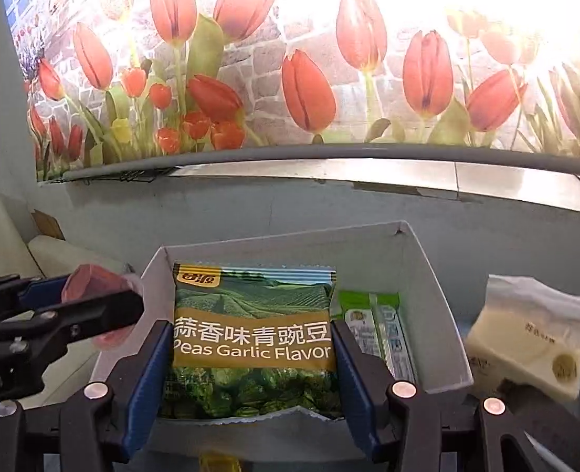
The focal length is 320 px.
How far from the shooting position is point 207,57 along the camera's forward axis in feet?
1.211

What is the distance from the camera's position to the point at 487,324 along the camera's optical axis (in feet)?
0.825

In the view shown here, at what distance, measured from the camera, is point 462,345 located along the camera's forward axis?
196mm

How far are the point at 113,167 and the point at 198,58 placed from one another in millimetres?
276

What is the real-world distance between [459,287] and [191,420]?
437mm

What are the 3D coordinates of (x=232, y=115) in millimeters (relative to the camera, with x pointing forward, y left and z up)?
(409, 74, 163)

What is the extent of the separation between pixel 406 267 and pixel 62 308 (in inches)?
12.98

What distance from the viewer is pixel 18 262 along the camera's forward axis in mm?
919

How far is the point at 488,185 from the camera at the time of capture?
368mm

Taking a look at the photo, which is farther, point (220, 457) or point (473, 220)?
point (473, 220)

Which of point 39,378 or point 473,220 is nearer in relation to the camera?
point 39,378

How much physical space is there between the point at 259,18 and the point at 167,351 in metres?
0.370

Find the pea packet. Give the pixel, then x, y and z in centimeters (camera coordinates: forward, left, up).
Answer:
(253,342), at (10.6, 1.2, -3.6)

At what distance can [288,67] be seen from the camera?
1.143 feet

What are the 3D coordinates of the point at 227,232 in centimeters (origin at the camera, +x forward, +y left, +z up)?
(57.4, 11.2, 0.6)

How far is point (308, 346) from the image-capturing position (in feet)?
0.343

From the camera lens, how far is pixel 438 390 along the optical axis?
0.174 meters
